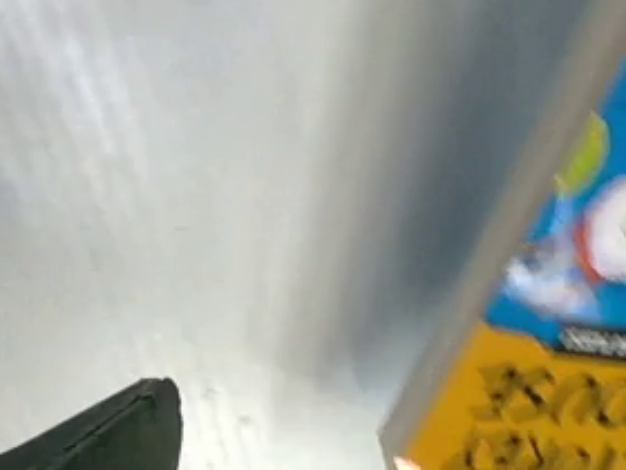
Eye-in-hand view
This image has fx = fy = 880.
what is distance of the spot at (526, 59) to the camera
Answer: about 26.7 centimeters
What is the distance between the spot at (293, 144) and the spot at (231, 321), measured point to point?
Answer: about 4.7 centimeters
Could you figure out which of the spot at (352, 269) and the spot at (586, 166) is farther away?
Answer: the spot at (352, 269)
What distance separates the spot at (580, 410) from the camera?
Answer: about 23.1 centimeters
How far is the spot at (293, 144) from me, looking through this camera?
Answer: about 21.7 centimeters
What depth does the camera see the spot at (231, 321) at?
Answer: about 22.4 centimeters
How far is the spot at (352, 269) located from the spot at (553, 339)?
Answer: about 6.0 centimeters
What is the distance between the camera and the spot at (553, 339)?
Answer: about 21.9 centimeters
